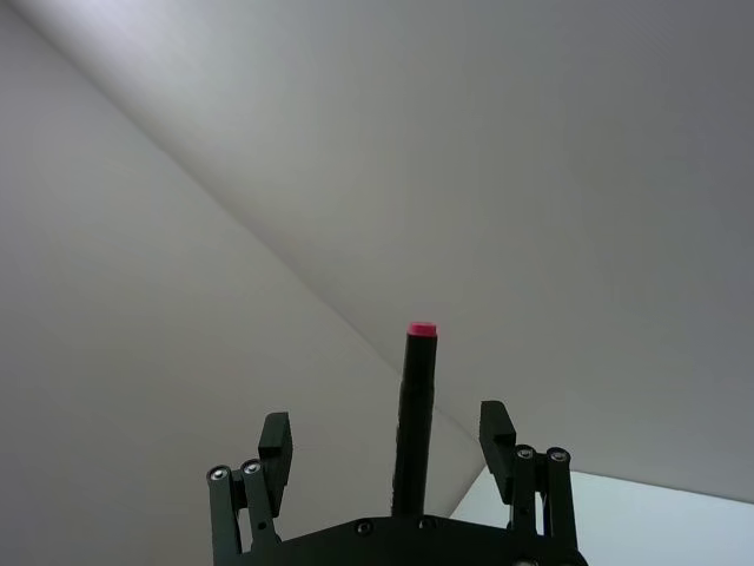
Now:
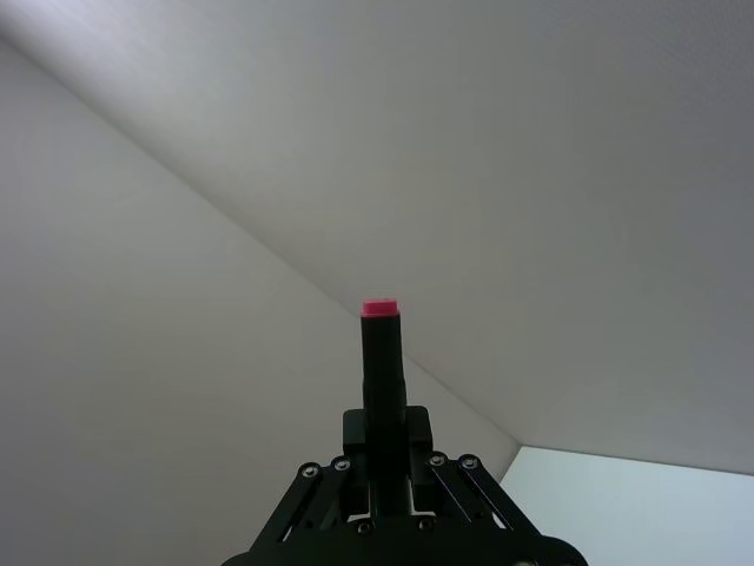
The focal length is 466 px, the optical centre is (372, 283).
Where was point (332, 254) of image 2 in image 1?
[334, 262]
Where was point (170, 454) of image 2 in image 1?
[159, 438]
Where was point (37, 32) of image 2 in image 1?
[71, 25]
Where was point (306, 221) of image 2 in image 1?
[314, 230]
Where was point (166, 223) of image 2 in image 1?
[174, 216]
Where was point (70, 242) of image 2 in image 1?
[79, 226]
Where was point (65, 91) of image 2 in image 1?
[86, 80]
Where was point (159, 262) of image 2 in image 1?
[164, 253]
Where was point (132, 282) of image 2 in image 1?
[136, 270]
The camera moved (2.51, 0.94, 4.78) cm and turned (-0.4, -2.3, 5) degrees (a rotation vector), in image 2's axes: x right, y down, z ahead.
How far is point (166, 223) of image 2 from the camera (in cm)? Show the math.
Match in image 1: (174, 216)
Lens distortion: small
Corrected for the turn = (174, 216) rotated by (0.4, 2.3, -5) degrees = (190, 230)
Parallax in x = 190 - 166 = 24 px
Pixels from centre = 190 - 372 = -182 px
Depth = (focal length * move right - pixels from centre * move ahead) / parallax = (466 * 2.51 - (-182) * 4.78) / 24 = (1169.66 - (-869.96)) / 24 = 2039.62 / 24 = 85.0 cm
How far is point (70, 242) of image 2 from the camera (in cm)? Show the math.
Match in image 1: (79, 226)
Lens distortion: small
Corrected for the turn = (79, 226) rotated by (0.4, 2.3, -5) degrees = (100, 248)
Parallax in x = 100 - 70 = 30 px
Pixels from centre = 100 - 372 = -272 px
Depth = (focal length * move right - pixels from centre * move ahead) / parallax = (466 * 2.51 - (-272) * 4.78) / 30 = (1169.66 - (-1300.16)) / 30 = 2469.82 / 30 = 82.3 cm
